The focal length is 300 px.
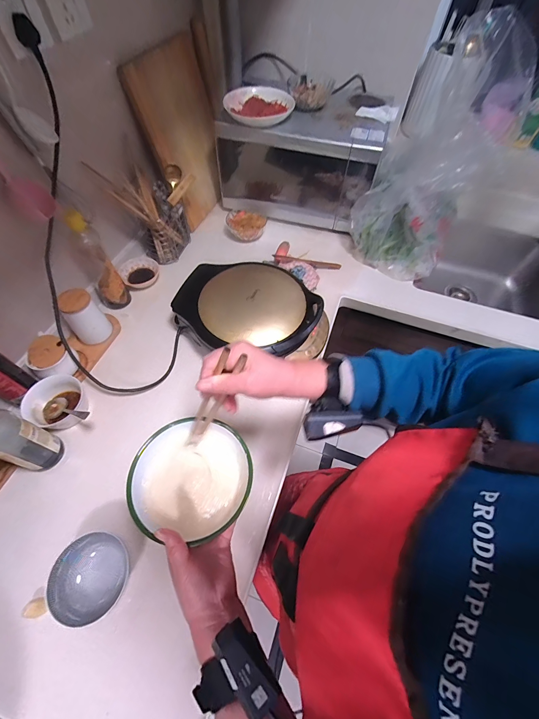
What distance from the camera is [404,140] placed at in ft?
3.226

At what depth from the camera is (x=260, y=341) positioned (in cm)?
63.0

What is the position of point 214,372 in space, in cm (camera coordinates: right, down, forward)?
(-6.1, 1.5, 33.4)

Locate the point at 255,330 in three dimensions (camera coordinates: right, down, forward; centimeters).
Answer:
(-2.9, -6.0, 64.3)

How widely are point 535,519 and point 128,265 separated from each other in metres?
0.932

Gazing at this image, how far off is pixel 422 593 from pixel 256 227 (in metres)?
0.957

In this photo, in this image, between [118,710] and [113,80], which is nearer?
[118,710]

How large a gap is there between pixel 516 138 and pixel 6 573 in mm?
1713

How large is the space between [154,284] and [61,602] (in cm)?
67.6

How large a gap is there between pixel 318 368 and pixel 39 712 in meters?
0.619

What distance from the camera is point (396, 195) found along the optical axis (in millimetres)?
833

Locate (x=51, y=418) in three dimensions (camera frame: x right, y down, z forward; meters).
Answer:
(-0.451, 0.123, 0.628)

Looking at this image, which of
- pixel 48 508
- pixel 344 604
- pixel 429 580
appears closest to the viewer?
pixel 429 580

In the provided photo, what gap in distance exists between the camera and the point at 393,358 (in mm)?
372

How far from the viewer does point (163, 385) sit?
2.219ft

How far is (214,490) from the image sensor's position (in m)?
0.420

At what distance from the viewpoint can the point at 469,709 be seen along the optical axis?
13.6 centimetres

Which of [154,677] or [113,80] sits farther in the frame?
[113,80]

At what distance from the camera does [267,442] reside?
24.40 inches

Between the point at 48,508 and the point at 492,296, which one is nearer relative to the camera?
the point at 48,508

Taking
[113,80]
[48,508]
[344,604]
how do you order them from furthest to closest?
[113,80] > [48,508] > [344,604]

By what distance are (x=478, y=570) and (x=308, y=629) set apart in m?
0.142

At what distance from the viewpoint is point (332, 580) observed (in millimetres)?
225
